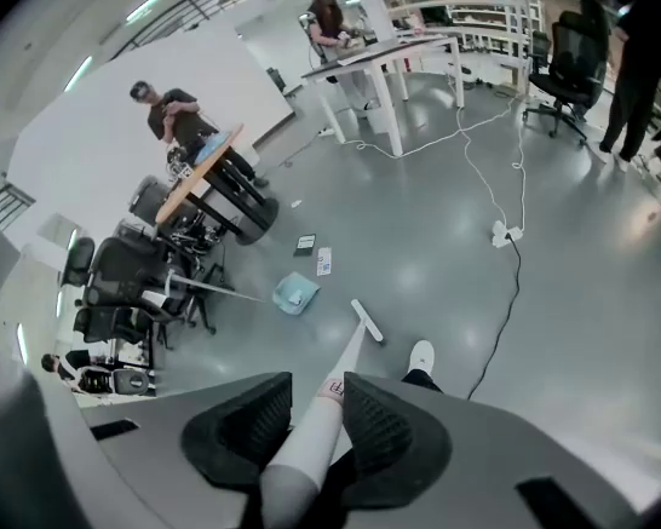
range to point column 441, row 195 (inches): 43
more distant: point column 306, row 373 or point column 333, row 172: point column 333, row 172
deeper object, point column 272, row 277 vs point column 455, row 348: point column 272, row 277
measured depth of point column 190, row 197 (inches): 53
